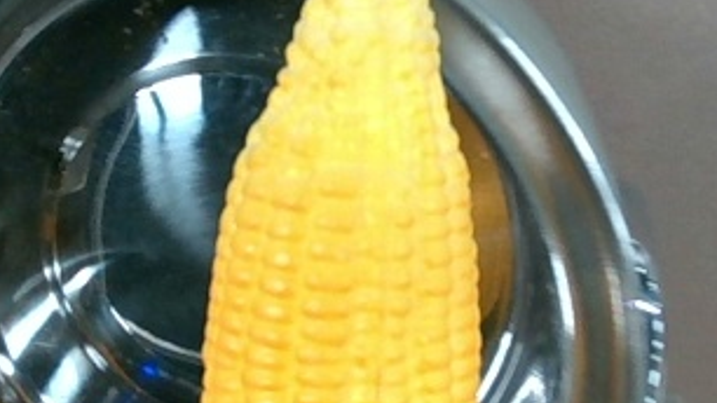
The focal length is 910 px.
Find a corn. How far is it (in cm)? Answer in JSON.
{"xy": [343, 326], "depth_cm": 13.4}
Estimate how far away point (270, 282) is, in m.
0.135
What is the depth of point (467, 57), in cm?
16.0
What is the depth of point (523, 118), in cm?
16.2
